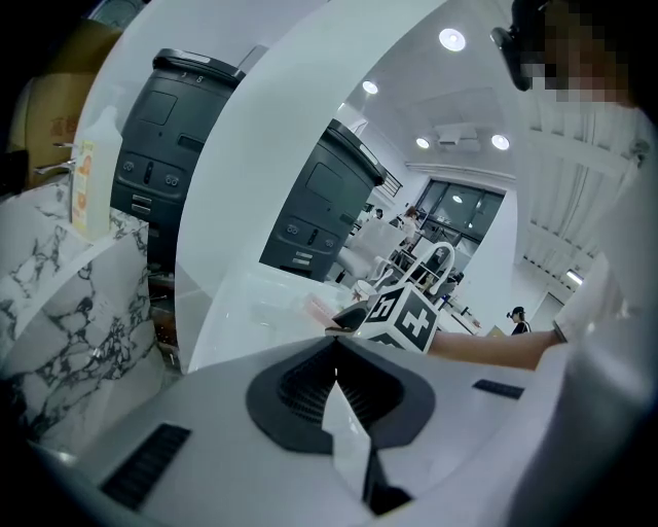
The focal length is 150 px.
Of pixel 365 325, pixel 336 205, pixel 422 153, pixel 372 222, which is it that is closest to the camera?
pixel 365 325

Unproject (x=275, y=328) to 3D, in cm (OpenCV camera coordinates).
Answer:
(-11.2, 13.3, 28.5)

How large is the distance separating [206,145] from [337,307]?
1.690ft

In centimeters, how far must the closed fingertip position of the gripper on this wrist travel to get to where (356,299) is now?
33.0

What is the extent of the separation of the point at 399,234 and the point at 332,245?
869mm

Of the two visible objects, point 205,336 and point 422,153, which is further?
point 422,153

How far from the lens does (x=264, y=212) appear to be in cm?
33.0

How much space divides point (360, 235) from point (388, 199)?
250.03 inches

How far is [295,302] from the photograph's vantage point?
0.373 meters

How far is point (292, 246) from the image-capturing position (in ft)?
2.374

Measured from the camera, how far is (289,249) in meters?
0.726

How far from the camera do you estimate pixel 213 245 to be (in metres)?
0.321

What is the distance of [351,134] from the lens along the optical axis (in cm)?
50.3

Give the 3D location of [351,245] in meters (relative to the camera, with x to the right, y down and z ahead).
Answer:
(0.205, -0.172, 1.595)

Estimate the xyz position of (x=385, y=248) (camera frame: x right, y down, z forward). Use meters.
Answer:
(0.504, -0.127, 1.410)

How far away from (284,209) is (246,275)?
376 millimetres

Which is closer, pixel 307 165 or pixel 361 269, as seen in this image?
pixel 307 165

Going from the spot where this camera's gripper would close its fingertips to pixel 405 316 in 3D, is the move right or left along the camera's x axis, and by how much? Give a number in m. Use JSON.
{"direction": "right", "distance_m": 0.071}

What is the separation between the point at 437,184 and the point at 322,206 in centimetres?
739.0

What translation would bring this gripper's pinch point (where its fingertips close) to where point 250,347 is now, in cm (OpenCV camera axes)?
(-13.5, 8.1, 10.0)

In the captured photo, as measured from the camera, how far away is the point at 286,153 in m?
0.282

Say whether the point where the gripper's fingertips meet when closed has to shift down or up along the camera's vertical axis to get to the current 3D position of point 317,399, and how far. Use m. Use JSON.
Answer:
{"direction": "down", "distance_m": 0.033}

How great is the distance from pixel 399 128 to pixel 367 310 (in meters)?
6.982

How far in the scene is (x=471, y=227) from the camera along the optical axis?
4.223 m

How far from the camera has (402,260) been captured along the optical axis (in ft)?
10.281

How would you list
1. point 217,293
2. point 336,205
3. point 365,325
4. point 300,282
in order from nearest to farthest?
point 365,325
point 217,293
point 300,282
point 336,205

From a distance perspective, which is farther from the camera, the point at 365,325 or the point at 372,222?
the point at 372,222
